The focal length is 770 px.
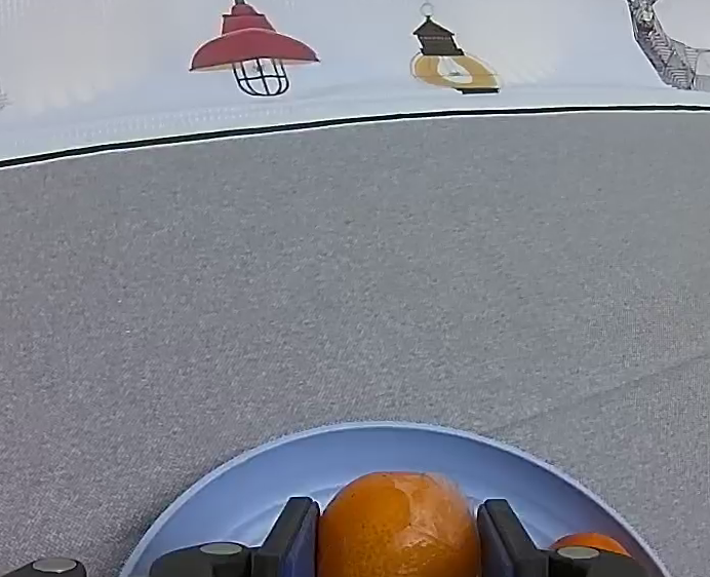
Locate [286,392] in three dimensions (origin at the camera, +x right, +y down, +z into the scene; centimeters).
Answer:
(-2.7, 4.1, 29.9)

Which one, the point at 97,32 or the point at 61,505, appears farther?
the point at 97,32

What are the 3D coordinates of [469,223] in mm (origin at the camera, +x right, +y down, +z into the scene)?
(60, -34, 396)

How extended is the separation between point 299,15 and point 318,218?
0.567 feet

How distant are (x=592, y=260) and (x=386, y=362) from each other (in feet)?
0.49

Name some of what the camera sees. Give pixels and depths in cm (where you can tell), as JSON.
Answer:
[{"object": "grey cloth", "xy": [529, 283], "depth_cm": 37.4}, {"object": "plate", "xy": [427, 458]}, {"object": "wrapped orange", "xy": [398, 576], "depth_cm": 12.3}]

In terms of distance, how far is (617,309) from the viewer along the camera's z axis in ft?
1.24

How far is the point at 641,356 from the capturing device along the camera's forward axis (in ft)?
1.17

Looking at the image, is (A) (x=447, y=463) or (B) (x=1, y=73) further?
(B) (x=1, y=73)

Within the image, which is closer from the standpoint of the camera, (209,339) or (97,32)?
(209,339)

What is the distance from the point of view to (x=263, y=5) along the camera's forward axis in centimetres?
45.9

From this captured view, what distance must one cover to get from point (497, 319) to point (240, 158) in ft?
0.51

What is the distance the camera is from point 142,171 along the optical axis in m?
0.37

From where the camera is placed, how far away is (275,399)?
0.29 m

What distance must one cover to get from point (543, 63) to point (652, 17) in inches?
6.42

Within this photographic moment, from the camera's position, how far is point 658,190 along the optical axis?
0.47 meters

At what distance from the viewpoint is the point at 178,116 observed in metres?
0.40

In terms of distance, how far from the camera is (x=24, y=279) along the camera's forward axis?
30.6cm
